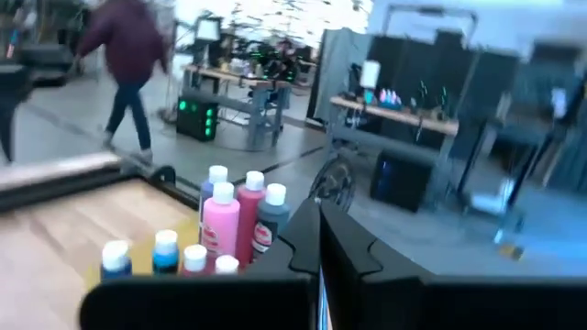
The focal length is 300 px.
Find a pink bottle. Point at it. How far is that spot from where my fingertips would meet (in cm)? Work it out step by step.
Where the fingertips would meet: pixel (321, 213), depth: about 10.9 cm
Pink bottle: pixel (221, 210), depth: about 40.0 cm
Ahead = object depth - fingertip depth = 40.0 - 10.9 = 29.1 cm
Right of the fingertips: about -10.5 cm
Down from the fingertips: about 4.6 cm
Total distance = sqrt(ahead^2 + right^2 + down^2) = sqrt(29.1^2 + (-10.5)^2 + 4.6^2) = 31.3 cm
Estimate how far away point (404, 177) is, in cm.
275.4
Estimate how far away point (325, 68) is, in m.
4.509
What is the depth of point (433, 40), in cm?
319.0
